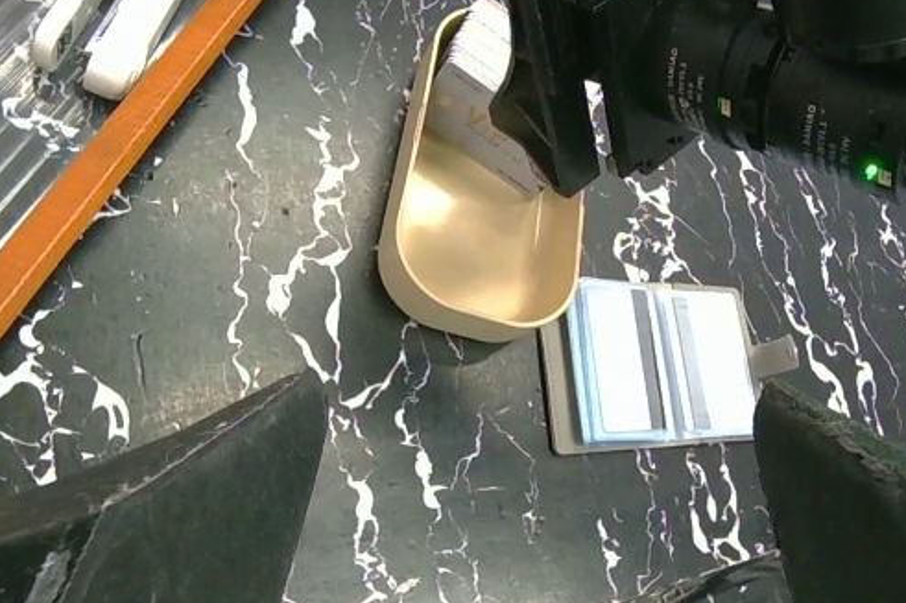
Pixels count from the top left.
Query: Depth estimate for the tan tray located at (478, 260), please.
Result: around 40.7 cm
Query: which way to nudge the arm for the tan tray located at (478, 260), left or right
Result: left
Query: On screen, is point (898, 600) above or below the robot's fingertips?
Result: below
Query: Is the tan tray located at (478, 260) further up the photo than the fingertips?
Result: yes
